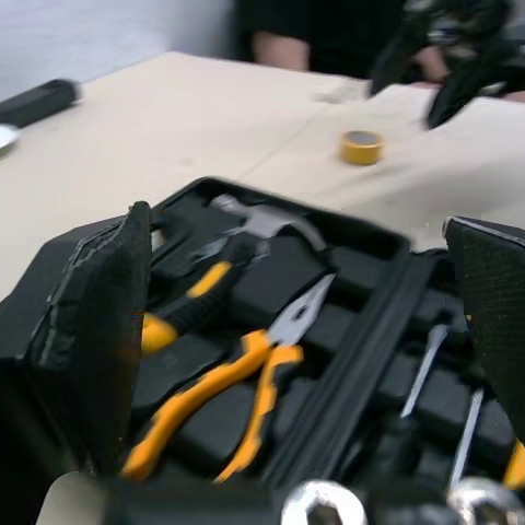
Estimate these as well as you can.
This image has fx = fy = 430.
How wide does the tape roll @ column 360, row 147 measure in cm? Roughly is fine.
5 centimeters
